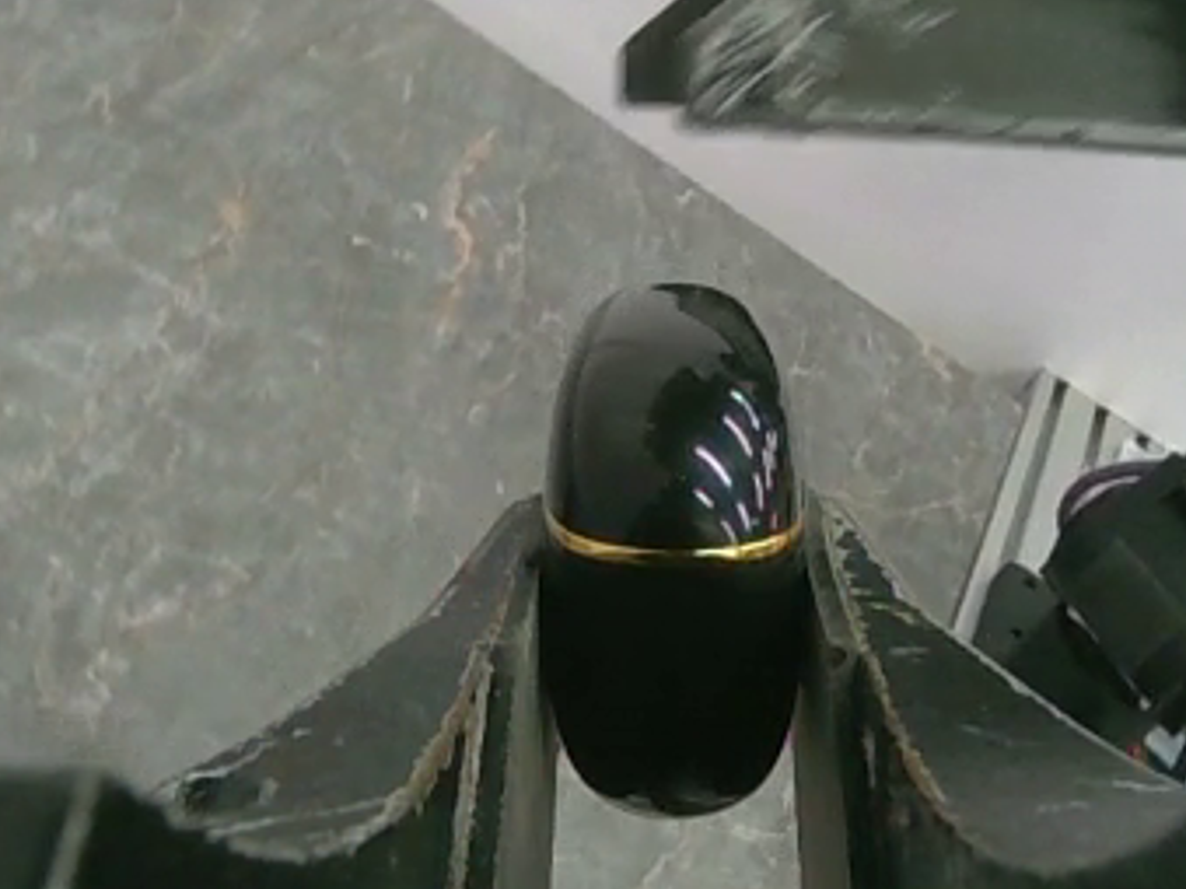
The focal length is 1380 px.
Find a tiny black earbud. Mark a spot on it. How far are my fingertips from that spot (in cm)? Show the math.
Where the fingertips would meet: at (683, 532), depth: about 14.9 cm
Tiny black earbud: at (673, 607), depth: about 11.8 cm
Ahead = object depth - fingertip depth = 11.8 - 14.9 = -3.1 cm
Right of the fingertips: about -0.1 cm
Down from the fingertips: about 0.3 cm
Straight-line distance = sqrt(ahead^2 + right^2 + down^2) = sqrt((-3.1)^2 + (-0.1)^2 + 0.3^2) = 3.1 cm
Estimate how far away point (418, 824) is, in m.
0.068
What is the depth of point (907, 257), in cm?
84.3
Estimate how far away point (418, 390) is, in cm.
57.5
